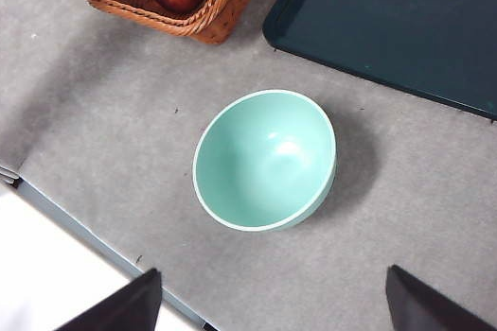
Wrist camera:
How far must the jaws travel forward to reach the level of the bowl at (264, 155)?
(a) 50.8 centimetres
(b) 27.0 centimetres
b
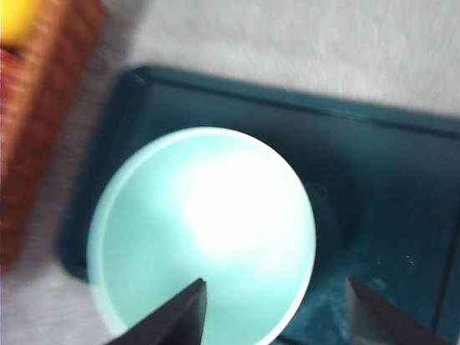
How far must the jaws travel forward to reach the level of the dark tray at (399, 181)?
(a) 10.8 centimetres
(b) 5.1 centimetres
a
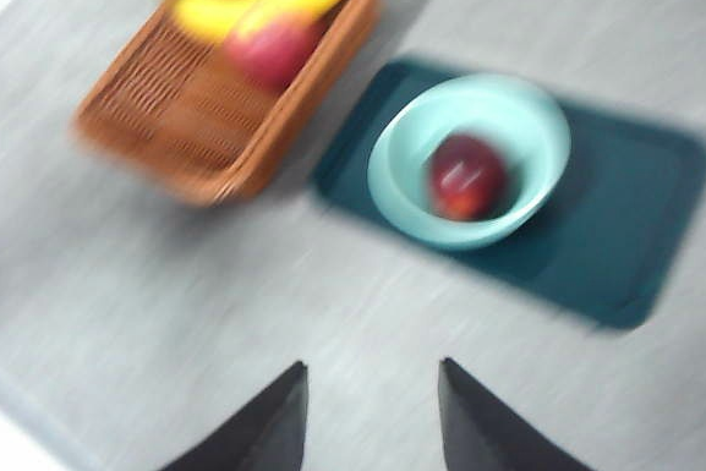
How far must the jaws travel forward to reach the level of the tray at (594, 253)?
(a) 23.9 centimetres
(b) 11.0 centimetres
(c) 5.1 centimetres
a
